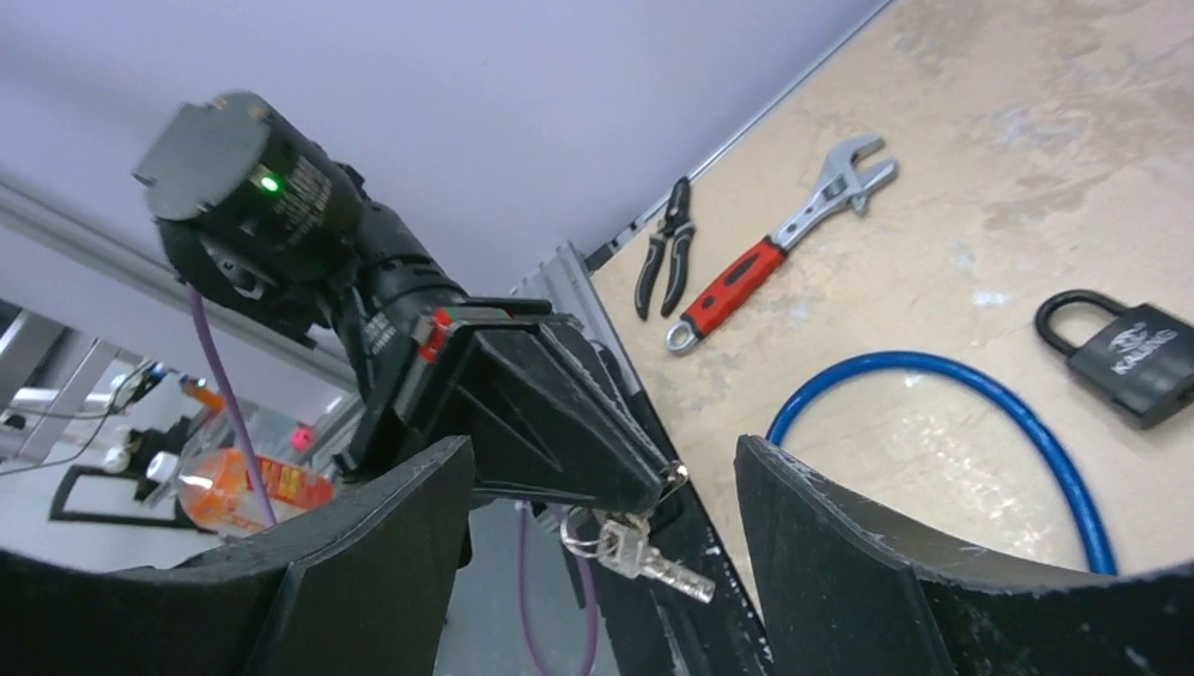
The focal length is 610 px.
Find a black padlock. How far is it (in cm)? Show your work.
Position in the image: (1134, 362)
Edges: (1090, 386), (1153, 307)
Apparent size = sqrt((1153 - 1090)^2 + (386 - 307)^2) = 101 px
True size: about 5.4 cm
Depth = focal length * true size / apparent size = 610 * 5.4 / 101 = 32.6 cm
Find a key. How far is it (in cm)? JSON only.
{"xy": [632, 556], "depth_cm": 19.2}
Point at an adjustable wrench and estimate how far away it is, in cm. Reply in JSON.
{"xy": [848, 183], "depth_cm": 51.4}
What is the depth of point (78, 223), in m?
0.559
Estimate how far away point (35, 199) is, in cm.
54.4
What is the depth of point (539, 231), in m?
0.732
